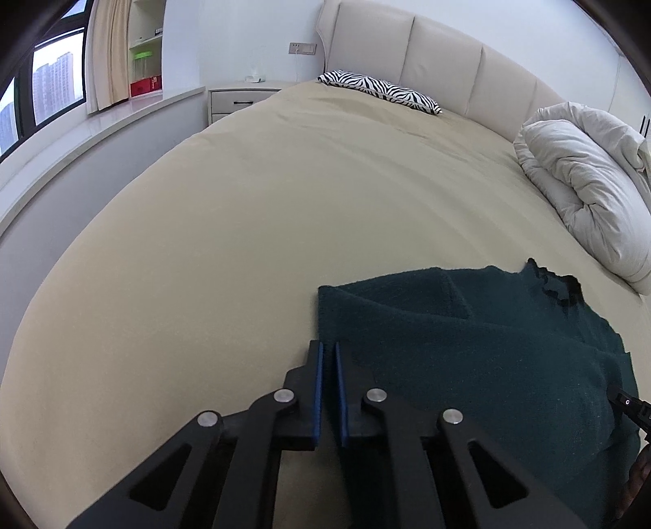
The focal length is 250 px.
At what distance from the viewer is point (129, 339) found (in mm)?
106

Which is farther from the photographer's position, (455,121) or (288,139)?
(455,121)

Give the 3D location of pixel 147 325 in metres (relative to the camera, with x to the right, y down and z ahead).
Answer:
(-0.101, 0.025, 0.114)

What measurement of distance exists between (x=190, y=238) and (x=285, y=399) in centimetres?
14.0

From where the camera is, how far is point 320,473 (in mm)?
84

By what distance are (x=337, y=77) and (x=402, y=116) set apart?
0.548 m

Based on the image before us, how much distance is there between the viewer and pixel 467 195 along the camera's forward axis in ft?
0.953

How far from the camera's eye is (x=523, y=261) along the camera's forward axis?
8.60 inches

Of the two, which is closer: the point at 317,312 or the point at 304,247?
the point at 317,312

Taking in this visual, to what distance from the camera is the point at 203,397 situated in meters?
0.098

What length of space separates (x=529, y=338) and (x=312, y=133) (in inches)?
14.90

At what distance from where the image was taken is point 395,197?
23.9cm

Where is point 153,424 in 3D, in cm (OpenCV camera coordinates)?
(-8.1, 6.7, 8.3)

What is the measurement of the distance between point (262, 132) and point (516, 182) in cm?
59.7

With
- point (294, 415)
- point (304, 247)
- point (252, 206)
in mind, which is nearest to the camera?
point (294, 415)

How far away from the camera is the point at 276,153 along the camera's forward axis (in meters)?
0.270

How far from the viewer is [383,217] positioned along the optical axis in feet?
0.690

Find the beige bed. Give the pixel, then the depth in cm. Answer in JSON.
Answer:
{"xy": [244, 212], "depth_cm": 18.8}
